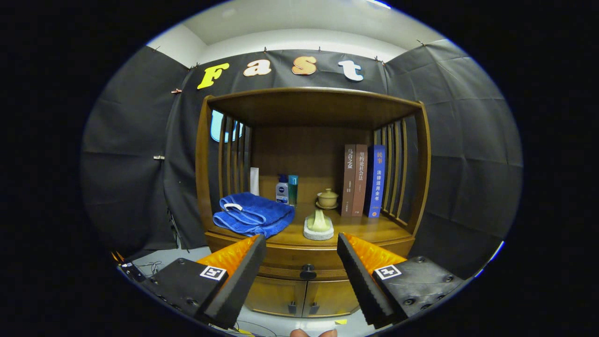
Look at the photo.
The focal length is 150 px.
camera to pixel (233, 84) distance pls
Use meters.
0.972 meters.

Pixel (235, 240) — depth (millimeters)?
307 millimeters.

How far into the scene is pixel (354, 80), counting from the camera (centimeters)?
100.2 centimeters.

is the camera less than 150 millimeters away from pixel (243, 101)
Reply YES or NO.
NO.

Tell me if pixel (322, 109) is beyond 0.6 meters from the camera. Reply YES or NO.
NO.

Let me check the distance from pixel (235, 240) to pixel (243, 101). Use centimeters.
39.4 centimeters.

